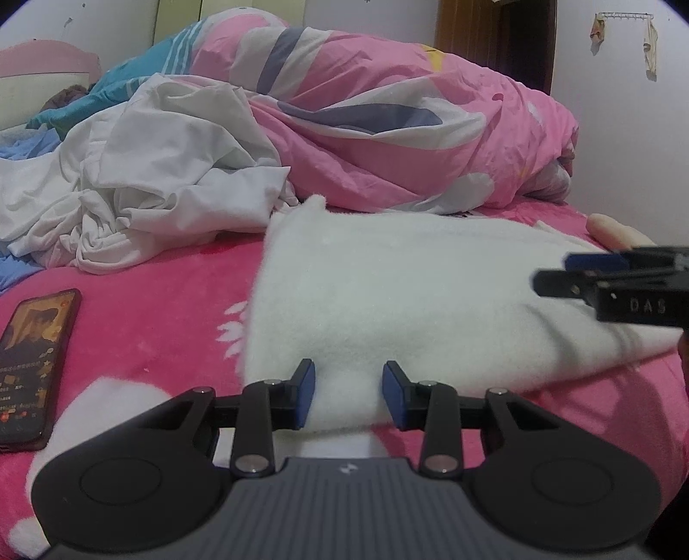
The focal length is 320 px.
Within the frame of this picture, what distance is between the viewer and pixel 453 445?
0.07 m

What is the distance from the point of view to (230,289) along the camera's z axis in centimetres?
24.7

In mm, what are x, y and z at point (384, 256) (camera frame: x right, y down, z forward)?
(31, -32, 260)

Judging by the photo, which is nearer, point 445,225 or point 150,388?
point 150,388

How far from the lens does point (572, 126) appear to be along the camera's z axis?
0.73m

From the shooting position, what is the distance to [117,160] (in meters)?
0.27

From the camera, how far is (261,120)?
0.40 metres

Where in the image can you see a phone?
(35, 366)

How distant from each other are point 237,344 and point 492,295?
175mm

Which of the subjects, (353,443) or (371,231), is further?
(371,231)

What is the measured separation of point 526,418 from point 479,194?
503mm

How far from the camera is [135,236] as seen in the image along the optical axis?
0.863 feet

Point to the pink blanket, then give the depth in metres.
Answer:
(151, 302), 0.219 metres

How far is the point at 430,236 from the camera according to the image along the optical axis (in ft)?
1.03

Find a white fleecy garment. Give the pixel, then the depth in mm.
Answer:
(387,284), 219 mm

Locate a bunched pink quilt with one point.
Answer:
[408, 129]

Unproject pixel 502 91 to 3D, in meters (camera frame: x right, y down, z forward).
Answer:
(0.381, -0.500, 0.601)

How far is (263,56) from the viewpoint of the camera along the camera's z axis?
15.50 inches

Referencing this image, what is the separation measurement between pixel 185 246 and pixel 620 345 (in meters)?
0.41

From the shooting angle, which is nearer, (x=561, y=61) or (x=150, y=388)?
(x=150, y=388)

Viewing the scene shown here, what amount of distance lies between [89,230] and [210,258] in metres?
0.14
